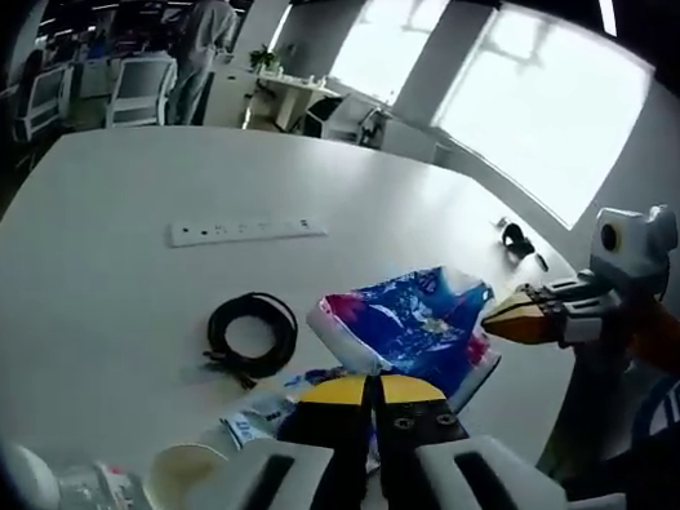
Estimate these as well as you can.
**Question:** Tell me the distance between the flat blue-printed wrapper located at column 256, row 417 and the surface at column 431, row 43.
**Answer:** About 345.4 centimeters.

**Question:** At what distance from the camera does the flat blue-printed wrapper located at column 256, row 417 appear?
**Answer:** About 22.4 centimeters.

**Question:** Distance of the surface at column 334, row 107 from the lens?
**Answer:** About 229.0 centimeters.

